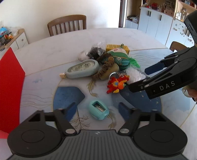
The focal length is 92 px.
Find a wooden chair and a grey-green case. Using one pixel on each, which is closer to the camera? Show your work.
Wooden chair: pixel (67, 19), depth ≈ 84.3 cm
Grey-green case: pixel (82, 70), depth ≈ 20.9 cm
Compare the depths: 20.9 < 84.3
Closer to the camera: grey-green case
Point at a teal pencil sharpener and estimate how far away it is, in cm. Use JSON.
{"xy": [98, 111], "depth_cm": 15.1}
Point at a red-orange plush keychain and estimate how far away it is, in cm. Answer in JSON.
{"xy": [117, 84], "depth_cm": 19.1}
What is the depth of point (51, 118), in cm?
7.8
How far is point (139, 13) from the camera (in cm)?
204.9
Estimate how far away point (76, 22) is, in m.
0.919
